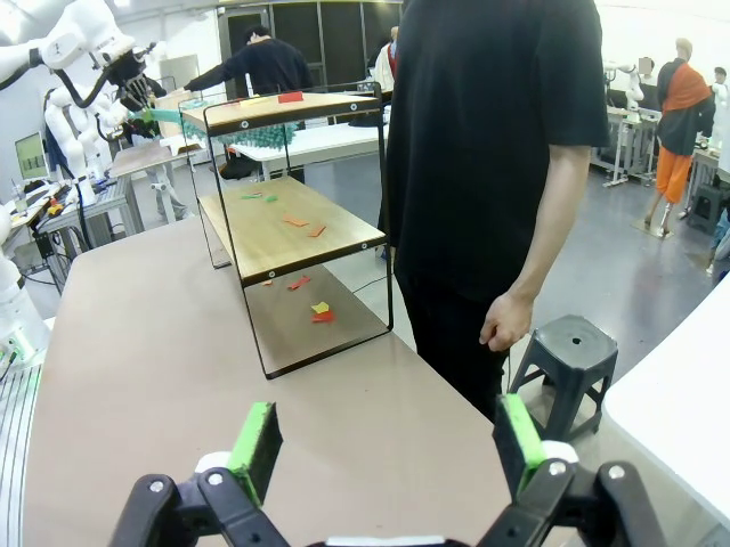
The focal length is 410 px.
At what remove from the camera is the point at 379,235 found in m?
0.552

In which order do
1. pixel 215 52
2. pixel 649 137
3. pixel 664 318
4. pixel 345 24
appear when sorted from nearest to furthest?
pixel 664 318, pixel 649 137, pixel 215 52, pixel 345 24

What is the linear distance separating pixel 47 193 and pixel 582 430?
3302 millimetres

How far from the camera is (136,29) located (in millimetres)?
4650

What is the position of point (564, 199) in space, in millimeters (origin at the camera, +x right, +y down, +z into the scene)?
(282, -119, 529)

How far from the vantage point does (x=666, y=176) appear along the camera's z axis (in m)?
2.334

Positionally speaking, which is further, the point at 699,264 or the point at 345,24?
the point at 345,24

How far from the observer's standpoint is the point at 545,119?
0.496 meters

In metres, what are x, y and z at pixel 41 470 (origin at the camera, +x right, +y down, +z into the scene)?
(-0.448, 0.258, 0.398)

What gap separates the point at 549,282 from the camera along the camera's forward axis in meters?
2.227

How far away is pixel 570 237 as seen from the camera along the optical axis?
2.684 meters

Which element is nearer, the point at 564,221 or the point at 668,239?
the point at 564,221

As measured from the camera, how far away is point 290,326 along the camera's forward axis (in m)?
0.665

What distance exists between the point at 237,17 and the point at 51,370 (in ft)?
22.659

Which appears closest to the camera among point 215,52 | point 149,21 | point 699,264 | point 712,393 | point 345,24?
point 712,393

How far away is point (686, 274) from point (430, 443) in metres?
2.671

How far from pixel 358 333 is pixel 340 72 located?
7.291 meters

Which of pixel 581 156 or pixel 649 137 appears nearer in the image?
pixel 581 156

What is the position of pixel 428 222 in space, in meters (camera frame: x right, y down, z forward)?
(0.107, -0.103, 0.687)

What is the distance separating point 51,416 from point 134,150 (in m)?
2.484

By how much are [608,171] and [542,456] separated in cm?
500.8

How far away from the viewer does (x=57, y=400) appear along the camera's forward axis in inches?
20.36

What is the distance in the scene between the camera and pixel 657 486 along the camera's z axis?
36.6 centimetres
